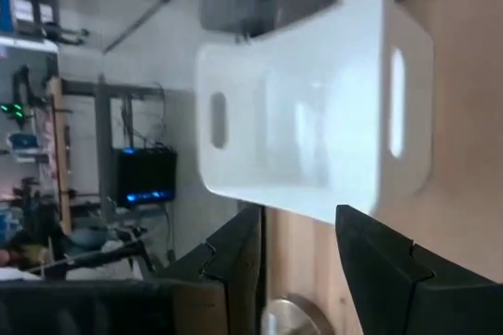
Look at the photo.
Robot, is the white bin at 323,87 under 110 mm from your finger tips? (Y/N) Answer: N
